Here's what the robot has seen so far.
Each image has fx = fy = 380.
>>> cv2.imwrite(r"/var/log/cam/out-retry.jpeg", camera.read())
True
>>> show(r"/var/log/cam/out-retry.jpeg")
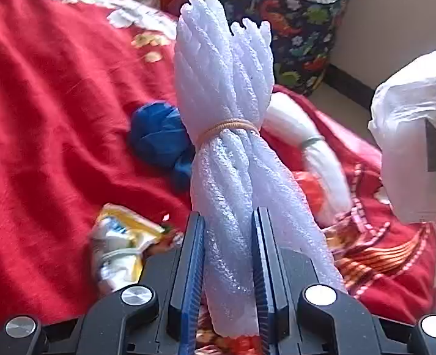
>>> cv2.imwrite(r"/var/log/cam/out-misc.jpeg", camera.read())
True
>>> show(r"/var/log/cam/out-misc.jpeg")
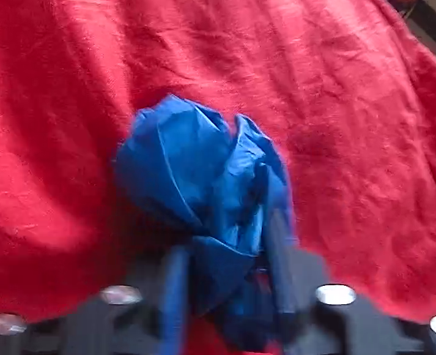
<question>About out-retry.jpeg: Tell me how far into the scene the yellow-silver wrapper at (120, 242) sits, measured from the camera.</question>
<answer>It's 21.8 centimeters away.</answer>
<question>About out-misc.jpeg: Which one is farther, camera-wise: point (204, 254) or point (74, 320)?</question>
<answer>Point (204, 254), I'd say.</answer>
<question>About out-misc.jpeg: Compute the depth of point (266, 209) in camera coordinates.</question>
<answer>Maybe 10.9 centimeters.</answer>
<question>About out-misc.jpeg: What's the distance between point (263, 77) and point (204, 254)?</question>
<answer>About 8.9 centimeters apart.</answer>
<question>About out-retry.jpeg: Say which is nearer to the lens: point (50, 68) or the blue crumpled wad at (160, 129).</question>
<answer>Going with the blue crumpled wad at (160, 129).</answer>
